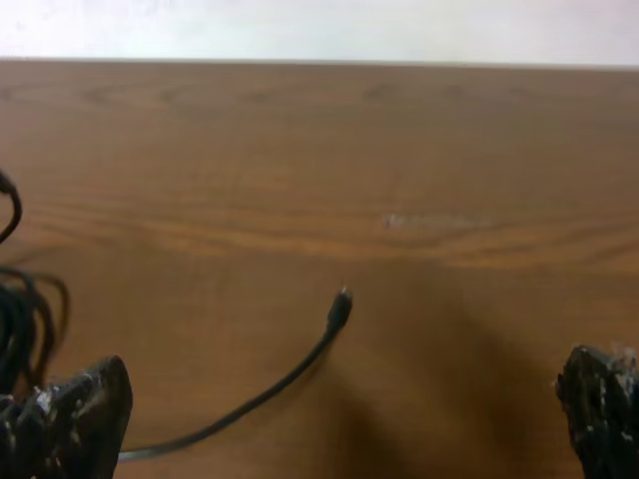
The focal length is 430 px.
Question: Distance from camera to pixel (462, 151) minus distance to pixel (137, 454): what is it in cm? Leave out the unit.
Answer: 18.3

Question: Distance from camera to pixel (317, 249) minus distance to pixel (248, 451): what is it in cm? Leave out the unit.
Answer: 10.0

Question: how far away is pixel (352, 172) from the camera in this shot
Measure in cm. Leave out the unit.
Answer: 38.5

Question: distance pixel (352, 172) and pixel (317, 249)
Measure in cm. Leave out the unit.
Answer: 10.0

Question: How far from the camera would you say pixel (437, 188) is in cm? Leave out the unit.
Answer: 36.3

Question: How far does the camera sit from pixel (441, 184) in cm? Leave out the unit.
Answer: 36.7

Question: Distance of pixel (441, 184) relative to pixel (137, 454) in cm? Leave out the unit.
Answer: 29.0

Question: How much distance lies between pixel (248, 451) and pixel (462, 151), point to point in cm? Leave out the unit.
Answer: 31.6

